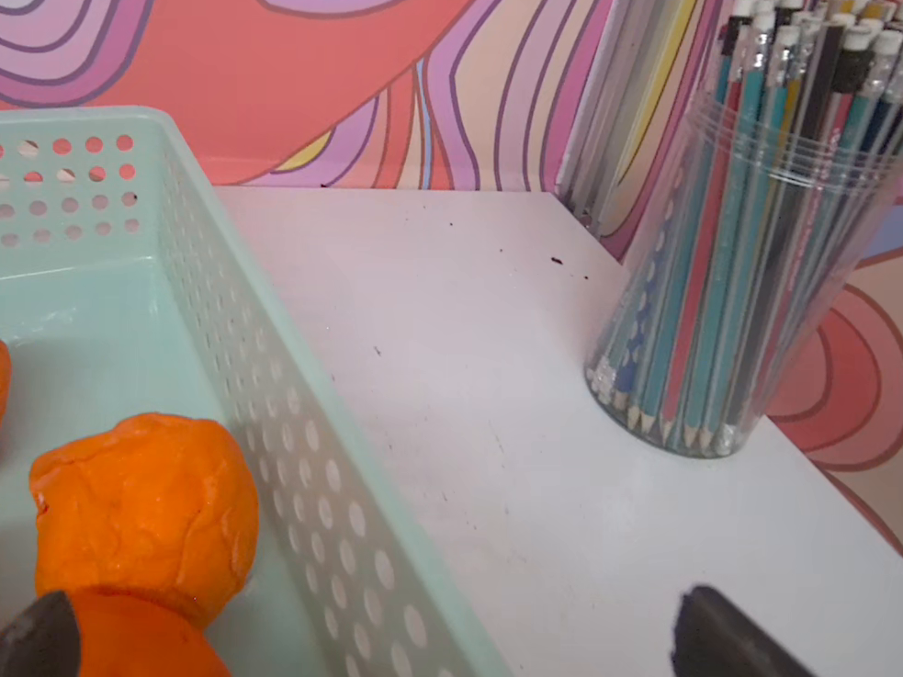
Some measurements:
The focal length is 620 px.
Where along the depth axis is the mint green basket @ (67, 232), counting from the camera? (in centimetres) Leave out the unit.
33.3
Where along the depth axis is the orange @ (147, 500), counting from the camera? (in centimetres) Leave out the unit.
17.7
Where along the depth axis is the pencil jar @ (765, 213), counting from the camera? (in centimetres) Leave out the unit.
23.9
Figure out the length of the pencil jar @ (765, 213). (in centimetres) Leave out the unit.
14.6
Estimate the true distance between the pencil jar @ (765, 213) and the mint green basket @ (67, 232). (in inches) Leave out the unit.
13.1
